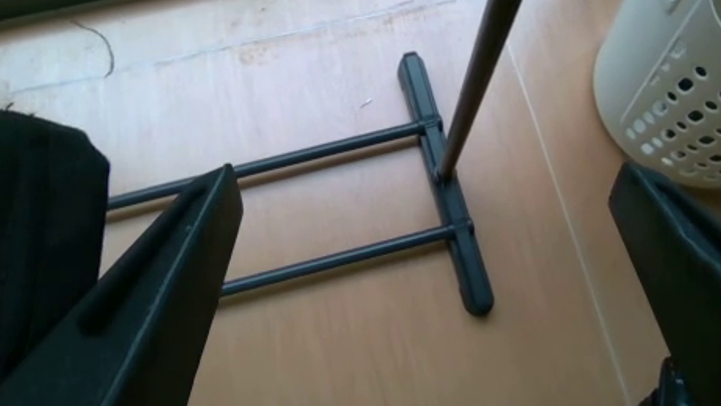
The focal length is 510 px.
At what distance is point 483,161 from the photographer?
0.805 metres

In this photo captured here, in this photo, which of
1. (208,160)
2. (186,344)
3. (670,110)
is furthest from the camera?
(208,160)

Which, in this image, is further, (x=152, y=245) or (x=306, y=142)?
(x=306, y=142)

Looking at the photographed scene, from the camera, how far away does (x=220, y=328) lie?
2.410 feet

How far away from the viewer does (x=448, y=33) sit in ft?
2.873

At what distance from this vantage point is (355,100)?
84.1 cm

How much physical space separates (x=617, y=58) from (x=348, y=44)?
42.6cm

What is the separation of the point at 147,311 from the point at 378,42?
0.791m

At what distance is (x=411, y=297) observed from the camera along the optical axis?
2.431 ft

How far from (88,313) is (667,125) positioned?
69.3 centimetres

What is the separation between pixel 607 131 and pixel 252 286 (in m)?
0.609

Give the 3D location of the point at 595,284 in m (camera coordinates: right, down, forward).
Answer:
(0.349, 0.122, 0.736)

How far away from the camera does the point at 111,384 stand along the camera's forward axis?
128mm

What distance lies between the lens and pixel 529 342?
2.343 feet

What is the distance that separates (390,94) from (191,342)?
71.4 cm

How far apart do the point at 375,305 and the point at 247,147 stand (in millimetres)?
320

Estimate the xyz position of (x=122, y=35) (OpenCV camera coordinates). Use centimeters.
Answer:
(-40.3, -28.6, 88.9)

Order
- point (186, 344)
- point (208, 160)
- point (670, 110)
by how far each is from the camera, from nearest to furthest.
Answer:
point (186, 344) < point (670, 110) < point (208, 160)

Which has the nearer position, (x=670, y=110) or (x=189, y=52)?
(x=670, y=110)

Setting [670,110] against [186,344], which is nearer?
[186,344]

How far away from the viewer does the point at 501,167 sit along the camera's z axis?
80.0 centimetres

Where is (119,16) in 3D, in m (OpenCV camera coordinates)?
(-0.413, -0.322, 0.900)

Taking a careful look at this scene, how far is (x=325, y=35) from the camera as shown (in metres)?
0.882
